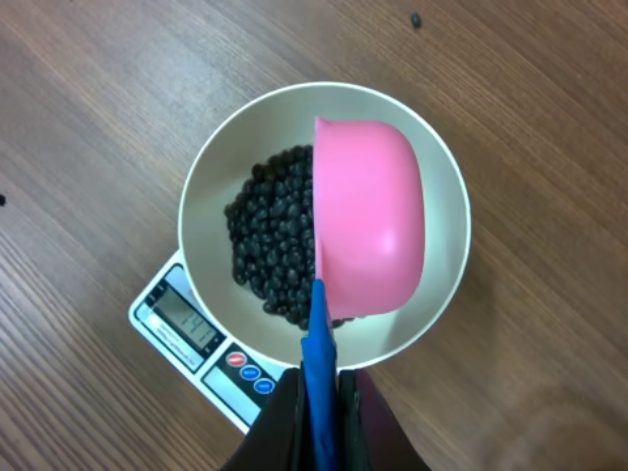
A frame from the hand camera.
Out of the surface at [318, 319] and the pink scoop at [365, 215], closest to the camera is the surface at [318, 319].
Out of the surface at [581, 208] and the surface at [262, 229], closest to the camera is the surface at [262, 229].
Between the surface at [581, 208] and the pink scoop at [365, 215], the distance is 29.0 cm.
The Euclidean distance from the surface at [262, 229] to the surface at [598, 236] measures 26.8 cm.
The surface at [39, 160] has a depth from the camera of 36.9 cm.
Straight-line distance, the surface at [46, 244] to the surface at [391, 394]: 30.9 cm.
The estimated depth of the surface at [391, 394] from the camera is 32.8 cm.
